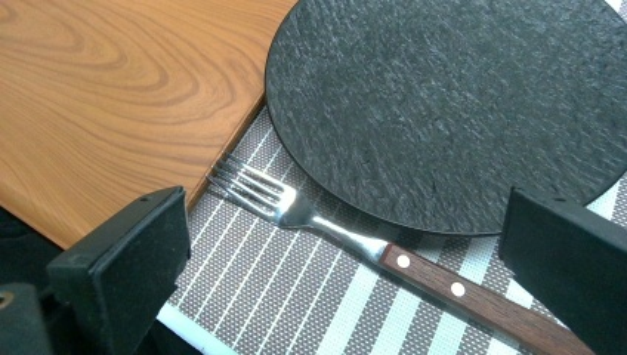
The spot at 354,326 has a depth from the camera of 0.160 meters.
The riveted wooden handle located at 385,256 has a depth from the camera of 0.160 meters.
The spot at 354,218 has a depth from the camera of 0.180 meters.
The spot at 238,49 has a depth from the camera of 0.237 meters.
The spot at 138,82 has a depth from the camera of 0.236 meters.
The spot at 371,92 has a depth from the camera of 0.196 meters.
